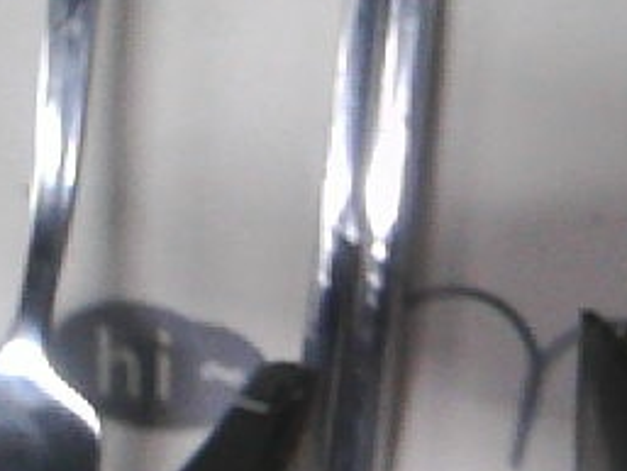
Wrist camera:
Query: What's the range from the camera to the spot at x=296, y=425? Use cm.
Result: around 10.0 centimetres
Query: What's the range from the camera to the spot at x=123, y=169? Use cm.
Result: around 16.4 centimetres
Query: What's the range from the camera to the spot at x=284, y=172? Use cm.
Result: around 15.8 centimetres
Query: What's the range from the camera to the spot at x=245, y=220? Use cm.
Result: around 16.2 centimetres
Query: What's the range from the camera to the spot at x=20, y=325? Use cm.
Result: around 16.3 centimetres
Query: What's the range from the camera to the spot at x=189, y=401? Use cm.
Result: around 17.1 centimetres
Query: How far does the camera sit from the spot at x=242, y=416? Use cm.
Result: around 10.2 centimetres
